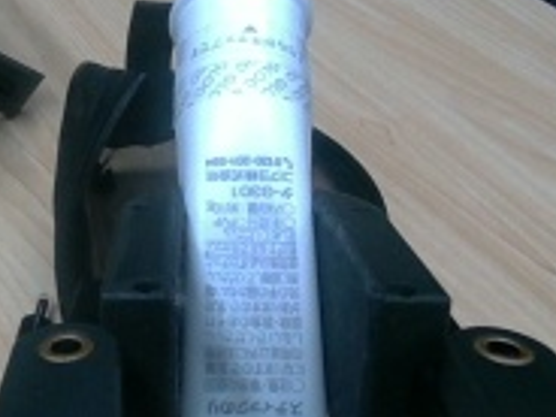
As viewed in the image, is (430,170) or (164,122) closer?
(164,122)

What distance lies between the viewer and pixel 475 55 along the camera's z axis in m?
0.398

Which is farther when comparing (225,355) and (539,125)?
(539,125)

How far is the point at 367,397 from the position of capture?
79mm

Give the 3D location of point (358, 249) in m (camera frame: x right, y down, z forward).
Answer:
(0.010, 0.005, 0.086)

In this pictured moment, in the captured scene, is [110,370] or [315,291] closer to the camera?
[110,370]

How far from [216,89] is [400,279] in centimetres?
4.8

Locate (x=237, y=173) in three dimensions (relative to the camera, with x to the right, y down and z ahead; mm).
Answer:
(-6, -5, 101)

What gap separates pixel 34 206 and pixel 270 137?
18.6 centimetres

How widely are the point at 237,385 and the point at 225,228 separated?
23 mm

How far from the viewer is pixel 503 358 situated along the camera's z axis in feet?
0.247

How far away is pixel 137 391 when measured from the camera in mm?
75

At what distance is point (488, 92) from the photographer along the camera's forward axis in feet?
1.232

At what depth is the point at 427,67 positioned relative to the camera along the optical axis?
38.0 cm

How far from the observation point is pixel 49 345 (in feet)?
0.228

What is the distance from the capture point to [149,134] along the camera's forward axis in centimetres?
25.8

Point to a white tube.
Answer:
[243, 231]
